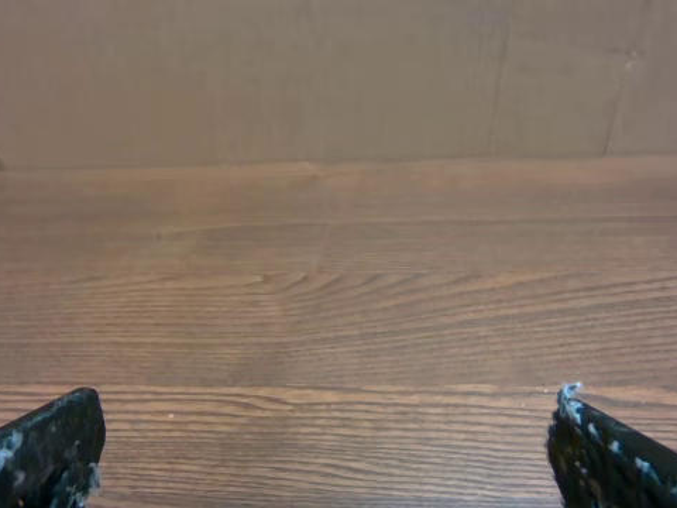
**Is it point column 401, row 23 or point column 212, row 136 that's closer to the camera?**
point column 401, row 23

**Would the brown cardboard wall near column 302, row 72 be more than 10 inches from the camera in this shot?**
Yep.

**Need depth of point column 536, row 30 from the camera. Give it in inches.**
20.5

**Depth to point column 160, row 390, please. Give it in inches.**
11.7

**Tell which is farther away: point column 233, row 71 or point column 64, row 357.**
point column 233, row 71

**What's the z-distance of point column 595, row 168 from the camera, in inches?**
22.1

**how far away is point column 536, row 30 from the brown cardboard wall near column 302, row 72
Give it in inches.**
10.8

